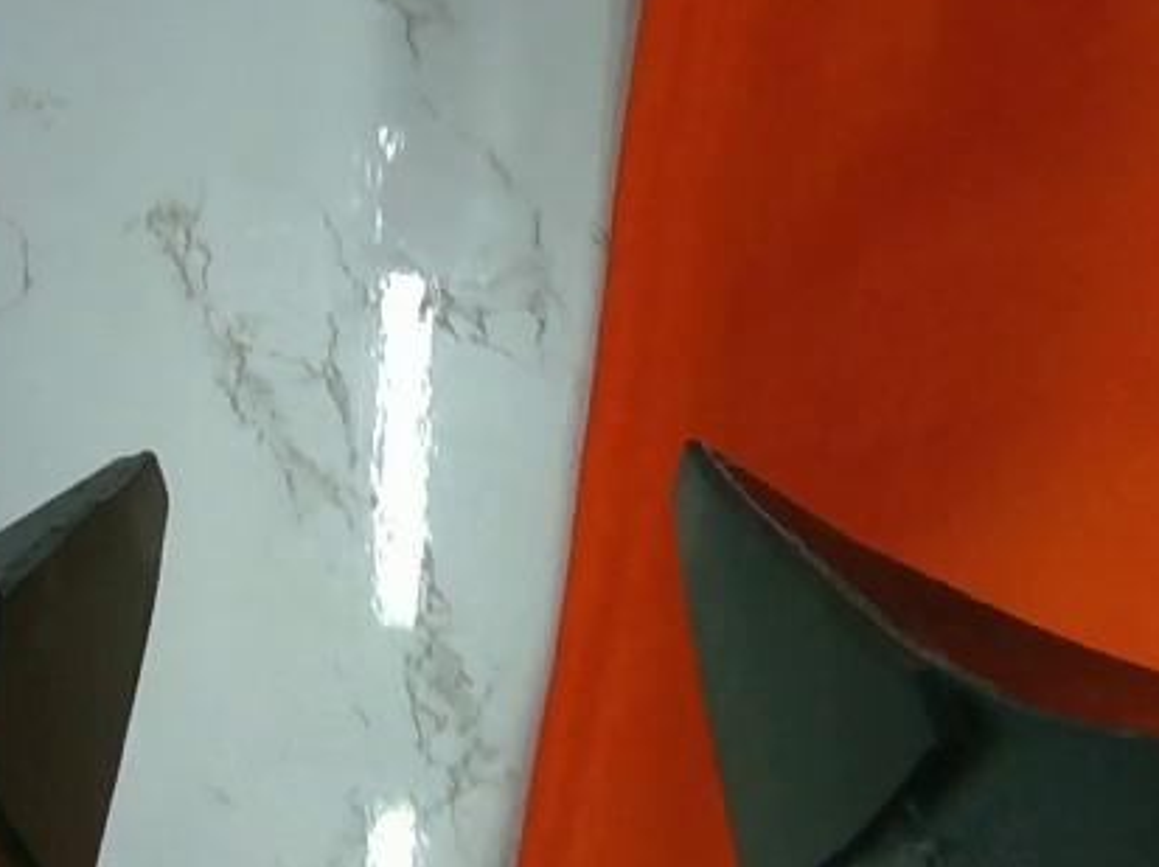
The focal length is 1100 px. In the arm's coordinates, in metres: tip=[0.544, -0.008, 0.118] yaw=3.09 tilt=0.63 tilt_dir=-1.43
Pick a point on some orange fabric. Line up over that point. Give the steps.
Orange fabric: at (961, 251)
Spot straight below the gripper: (478, 308)
Error right in the picture ≈ 0.098 m
Error up in the picture ≈ 0.015 m
Picture right, in the arm's axes = (cos(yaw), sin(yaw)) = (cos(3.09), sin(3.09)) = (-0.999, 0.052)
Picture up, in the arm's axes = (-sin(yaw), cos(yaw)) = (-0.052, -0.999)
Move = error right × picture right + error up × picture up = 0.098 × (-0.999, 0.052) + 0.015 × (-0.052, -0.999) = (-0.099, -0.010) m
Target = tip + move = (0.544, -0.008) + (-0.099, -0.010) = (0.445, -0.018) m
Distance to move = √((-0.099)² + (-0.010)²) = 0.100 m
Lined up before the move (within 0.02 m)? 0.100 ≥ 0.02, so no
